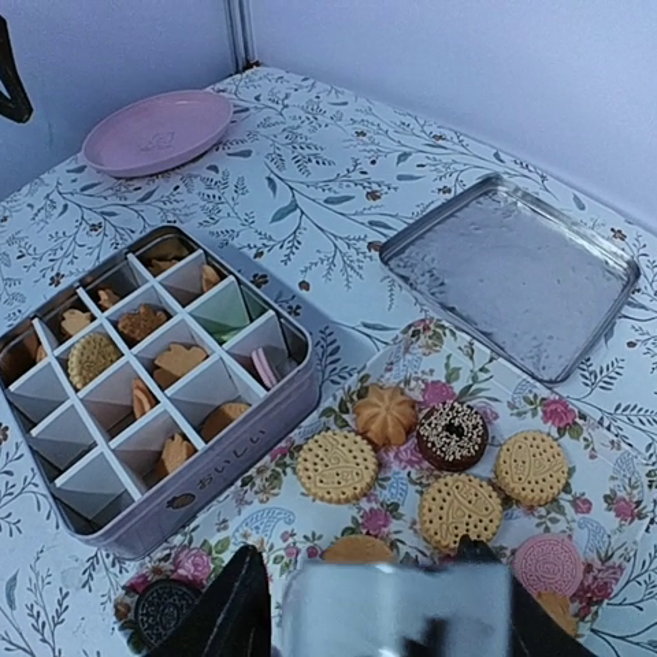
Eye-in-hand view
Question: right shift needed to reach the tray at (527,281)?
Answer: Yes

Question: how far sideways is the pink cookie at (549,567) from the tool tip
Report lengths in inches.
Answer: 4.4 inches right

Question: How much does the wrist need to advance for the fingertips to be even with the pink cookie at (549,567), in inches?
Answer: 3.3 inches

Question: If I want the jaws centered on the pink cookie at (549,567) vertically in the wrist view, how far up or down do I go, in inches?
Answer: 5.4 inches down

Question: In the direction the gripper is pointing, how far off is the tray at (527,281), in inches?
Answer: 11.4 inches

